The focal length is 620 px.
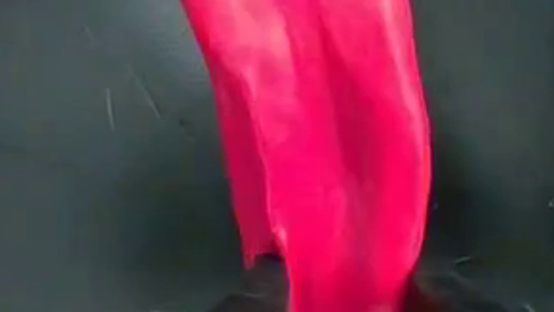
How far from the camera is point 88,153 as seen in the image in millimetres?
132

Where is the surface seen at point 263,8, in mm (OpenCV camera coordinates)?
(-2, -22, 93)

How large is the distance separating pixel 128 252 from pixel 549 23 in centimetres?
9.7

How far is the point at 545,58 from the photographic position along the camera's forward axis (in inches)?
4.70

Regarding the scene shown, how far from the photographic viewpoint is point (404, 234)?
0.094 m

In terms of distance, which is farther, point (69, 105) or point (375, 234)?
point (69, 105)

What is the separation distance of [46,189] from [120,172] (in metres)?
0.017

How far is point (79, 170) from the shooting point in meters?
0.133

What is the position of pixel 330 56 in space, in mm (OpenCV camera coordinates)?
(8, -15, 92)

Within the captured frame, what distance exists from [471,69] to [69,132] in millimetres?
83

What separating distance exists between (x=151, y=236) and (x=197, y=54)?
1.54 inches

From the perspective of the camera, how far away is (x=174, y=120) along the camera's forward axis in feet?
0.424

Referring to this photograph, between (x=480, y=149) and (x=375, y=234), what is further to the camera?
(x=480, y=149)

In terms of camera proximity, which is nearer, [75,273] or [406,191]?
[406,191]

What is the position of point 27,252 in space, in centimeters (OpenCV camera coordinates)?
(-5.4, 2.1, 13.5)

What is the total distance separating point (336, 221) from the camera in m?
0.098

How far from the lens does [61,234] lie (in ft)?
0.440

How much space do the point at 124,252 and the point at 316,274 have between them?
0.168 ft

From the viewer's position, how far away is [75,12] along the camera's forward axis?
0.130 meters

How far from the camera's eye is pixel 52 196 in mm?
134

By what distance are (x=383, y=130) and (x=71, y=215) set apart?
74mm
